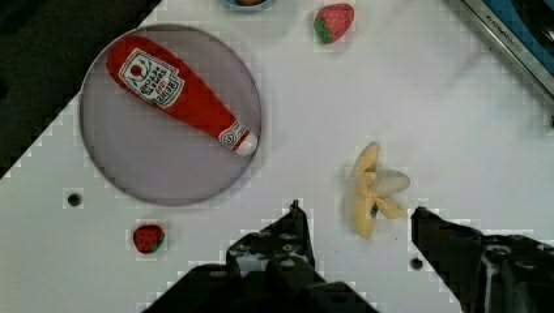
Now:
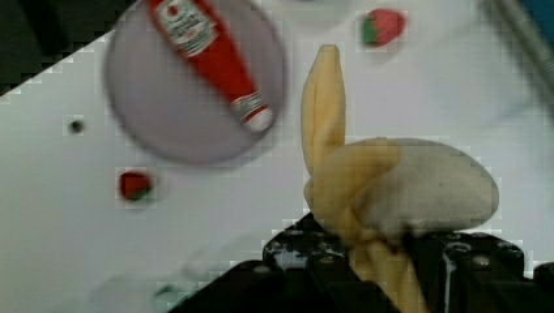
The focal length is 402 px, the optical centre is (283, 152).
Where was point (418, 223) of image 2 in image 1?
moved
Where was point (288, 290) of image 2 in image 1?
on the gripper
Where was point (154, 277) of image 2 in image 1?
hidden
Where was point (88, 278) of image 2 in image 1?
out of view
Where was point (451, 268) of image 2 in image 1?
on the gripper
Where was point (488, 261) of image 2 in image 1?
on the gripper
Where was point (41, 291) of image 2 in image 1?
out of view
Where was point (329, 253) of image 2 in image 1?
on the gripper
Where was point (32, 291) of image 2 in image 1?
out of view
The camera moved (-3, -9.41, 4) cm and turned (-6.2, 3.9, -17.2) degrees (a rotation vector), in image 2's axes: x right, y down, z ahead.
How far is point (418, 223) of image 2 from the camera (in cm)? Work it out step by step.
In image 1: it moved, so can't triangulate
Depth ~ 13.8 cm
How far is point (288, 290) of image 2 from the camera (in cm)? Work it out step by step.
In image 1: it moves with the camera, so can't triangulate
Depth ~ 10.7 cm
